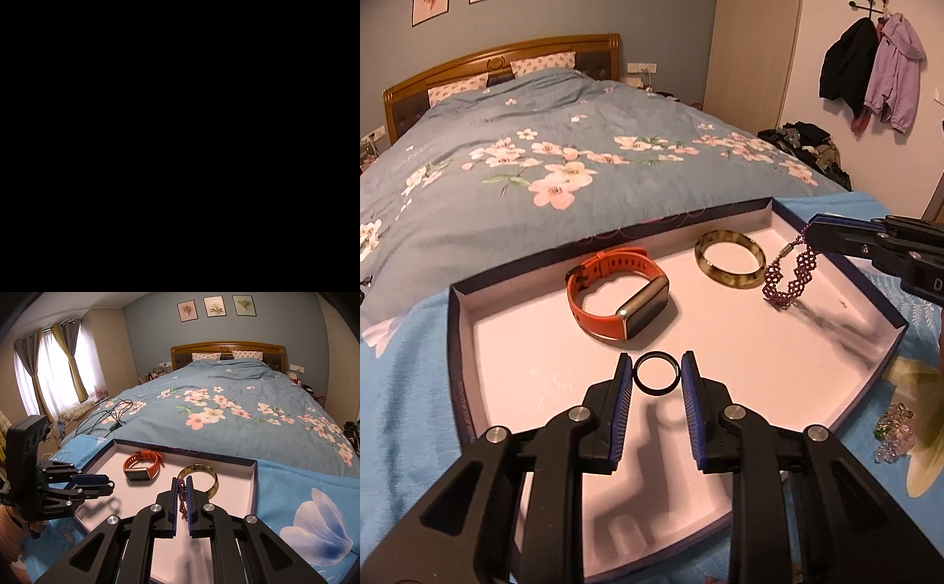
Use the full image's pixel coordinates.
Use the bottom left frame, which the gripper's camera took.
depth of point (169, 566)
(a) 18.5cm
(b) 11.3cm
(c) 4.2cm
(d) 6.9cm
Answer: b
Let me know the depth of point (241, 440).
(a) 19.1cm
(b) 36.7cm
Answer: b
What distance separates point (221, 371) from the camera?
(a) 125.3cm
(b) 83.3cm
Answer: a
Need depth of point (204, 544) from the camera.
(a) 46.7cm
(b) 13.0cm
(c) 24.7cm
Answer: b
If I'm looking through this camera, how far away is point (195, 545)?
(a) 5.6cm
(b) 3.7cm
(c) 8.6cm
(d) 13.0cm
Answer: d
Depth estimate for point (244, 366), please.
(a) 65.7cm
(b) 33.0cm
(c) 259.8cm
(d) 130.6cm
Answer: d
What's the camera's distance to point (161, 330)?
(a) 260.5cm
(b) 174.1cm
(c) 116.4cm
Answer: b
